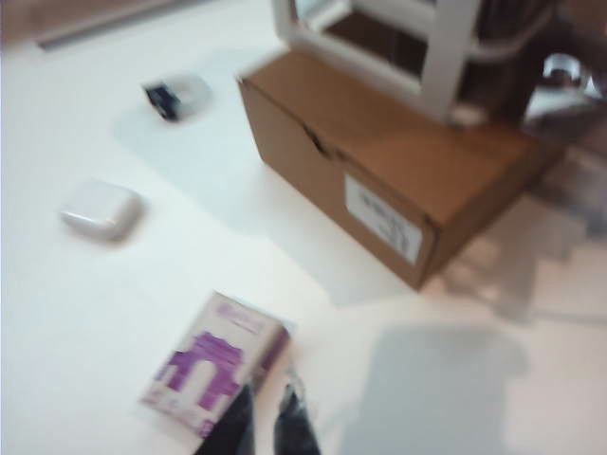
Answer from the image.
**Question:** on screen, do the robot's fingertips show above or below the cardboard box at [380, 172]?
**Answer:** The robot's fingertips appear below the cardboard box at [380, 172] in the picture.

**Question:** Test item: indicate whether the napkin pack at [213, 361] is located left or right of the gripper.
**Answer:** That's left.

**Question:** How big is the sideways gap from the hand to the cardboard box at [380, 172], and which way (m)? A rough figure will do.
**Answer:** About 0.05m right, I think.

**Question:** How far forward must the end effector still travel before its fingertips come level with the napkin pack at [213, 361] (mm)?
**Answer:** The napkin pack at [213, 361] is 114mm ahead.

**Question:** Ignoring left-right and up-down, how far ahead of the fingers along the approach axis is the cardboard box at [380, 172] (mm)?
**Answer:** 157mm in the pointing direction.

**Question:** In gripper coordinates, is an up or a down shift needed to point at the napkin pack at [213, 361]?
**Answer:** Move down.

